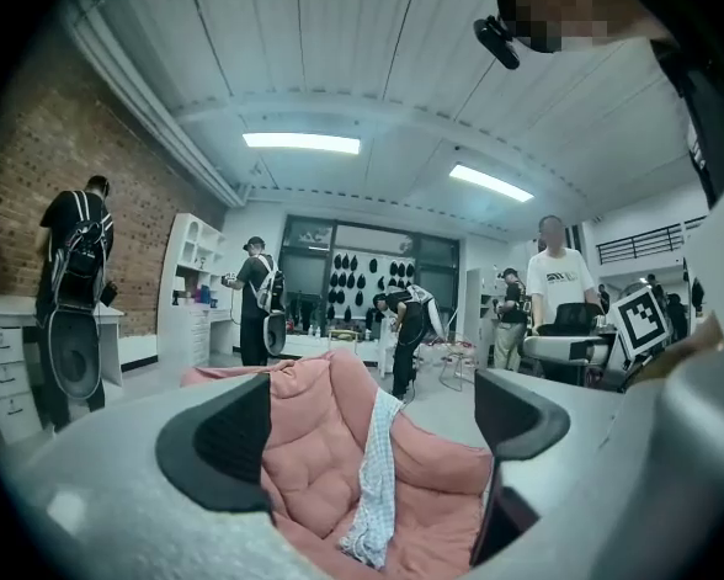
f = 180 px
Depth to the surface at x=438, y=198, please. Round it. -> Close to 2.8 m.
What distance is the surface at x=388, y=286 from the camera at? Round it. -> Looks like 3.4 m.
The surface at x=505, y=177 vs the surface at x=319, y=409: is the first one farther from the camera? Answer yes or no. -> yes
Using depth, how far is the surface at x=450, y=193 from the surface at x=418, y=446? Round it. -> roughly 3.2 m
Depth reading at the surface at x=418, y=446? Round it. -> That's 0.5 m.
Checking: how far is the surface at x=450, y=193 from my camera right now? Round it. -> Maybe 2.6 m.
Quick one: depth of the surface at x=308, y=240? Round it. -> Roughly 3.4 m.
